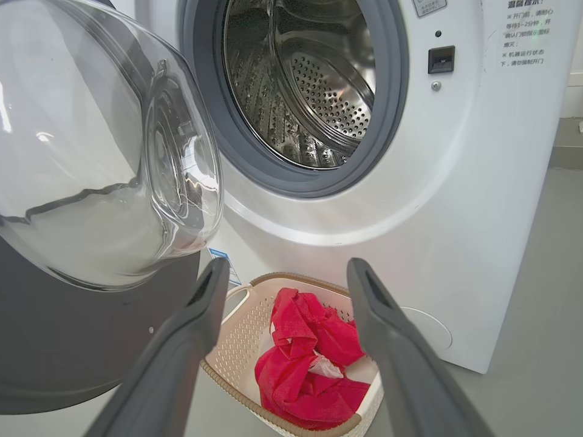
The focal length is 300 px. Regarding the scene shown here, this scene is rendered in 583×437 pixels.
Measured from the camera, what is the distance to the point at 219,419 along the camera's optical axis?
1.637ft

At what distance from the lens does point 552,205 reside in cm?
79.4

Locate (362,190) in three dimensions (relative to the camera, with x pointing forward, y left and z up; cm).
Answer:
(41.4, -9.5, 3.8)

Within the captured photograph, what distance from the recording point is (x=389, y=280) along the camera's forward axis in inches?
17.68

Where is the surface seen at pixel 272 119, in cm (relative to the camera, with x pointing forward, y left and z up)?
(75.8, 4.7, 24.3)

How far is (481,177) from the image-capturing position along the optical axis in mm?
307

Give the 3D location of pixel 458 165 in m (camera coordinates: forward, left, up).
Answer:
(0.313, -0.167, 0.053)

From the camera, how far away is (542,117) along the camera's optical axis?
0.257m

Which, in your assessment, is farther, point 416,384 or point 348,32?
point 348,32

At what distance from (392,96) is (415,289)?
10.31 inches

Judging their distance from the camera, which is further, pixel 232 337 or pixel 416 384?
pixel 232 337

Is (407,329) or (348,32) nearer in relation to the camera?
(407,329)

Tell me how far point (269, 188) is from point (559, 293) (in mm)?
592

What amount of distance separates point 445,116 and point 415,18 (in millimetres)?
93

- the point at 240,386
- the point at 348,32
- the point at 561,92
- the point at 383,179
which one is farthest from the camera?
the point at 348,32

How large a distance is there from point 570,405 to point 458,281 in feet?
0.896

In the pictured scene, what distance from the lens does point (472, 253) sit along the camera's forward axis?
35.6 cm

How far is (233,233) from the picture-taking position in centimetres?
61.1

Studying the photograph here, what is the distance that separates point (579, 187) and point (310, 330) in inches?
34.84

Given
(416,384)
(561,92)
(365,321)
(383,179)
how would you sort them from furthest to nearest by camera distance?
(383,179), (561,92), (365,321), (416,384)

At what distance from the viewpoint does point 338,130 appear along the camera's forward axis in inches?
30.46

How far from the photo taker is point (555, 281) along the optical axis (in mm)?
602

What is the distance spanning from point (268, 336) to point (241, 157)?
13.78 inches
